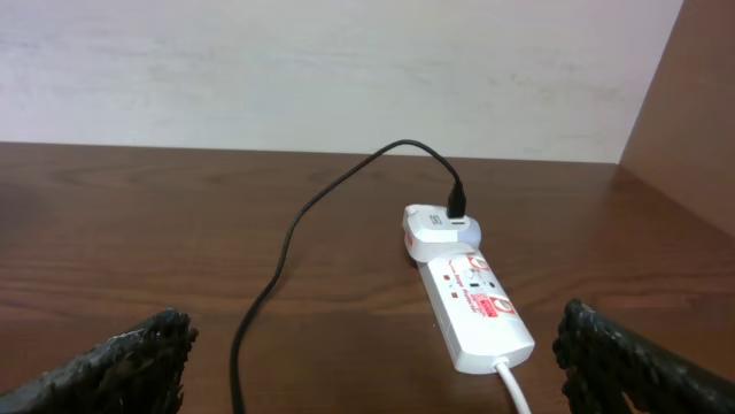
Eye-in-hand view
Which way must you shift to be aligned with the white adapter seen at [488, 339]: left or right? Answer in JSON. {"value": "right"}
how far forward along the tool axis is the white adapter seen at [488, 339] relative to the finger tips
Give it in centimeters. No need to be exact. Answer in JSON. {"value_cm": 14}
